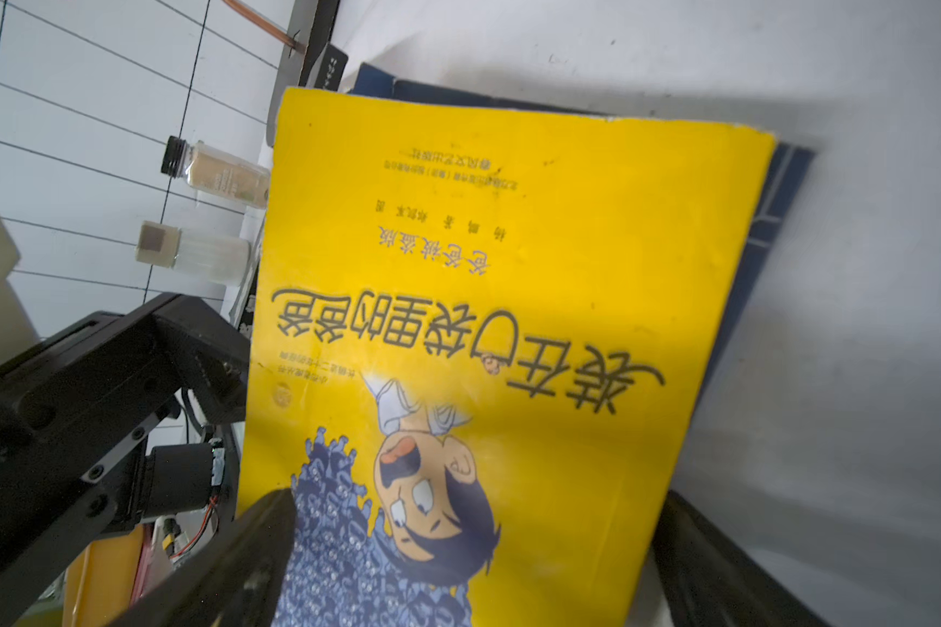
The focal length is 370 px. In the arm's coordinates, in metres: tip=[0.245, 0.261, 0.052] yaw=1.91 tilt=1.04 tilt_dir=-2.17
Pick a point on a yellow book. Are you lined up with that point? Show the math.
Yellow book: pixel (498, 262)
Going straight down, the gripper lands at: (473, 509)
Error right in the image: about 0.017 m
Error up in the image: about 0.057 m
Image right, in the arm's axes = (cos(yaw), sin(yaw)) = (cos(1.91), sin(1.91)) = (-0.333, 0.943)
Image up, in the arm's axes = (-sin(yaw), cos(yaw)) = (-0.943, -0.333)
Move = error right * image right + error up * image up = 0.017 * (-0.333, 0.943) + 0.057 * (-0.943, -0.333) = (-0.059, -0.003) m
New position = tip + move = (0.245, 0.261) + (-0.059, -0.003) = (0.186, 0.258) m
Length of the move = sqrt((-0.059)^2 + (-0.003)^2) = 0.059 m
Lined up (within 0.02 m)? 0.059 >= 0.02, so no
